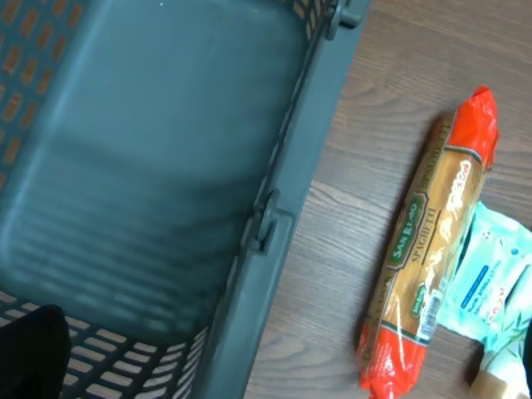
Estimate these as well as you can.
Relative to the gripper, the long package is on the right.
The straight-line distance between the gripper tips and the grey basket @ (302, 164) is 9.7 centimeters.
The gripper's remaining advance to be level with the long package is 26.1 centimeters.
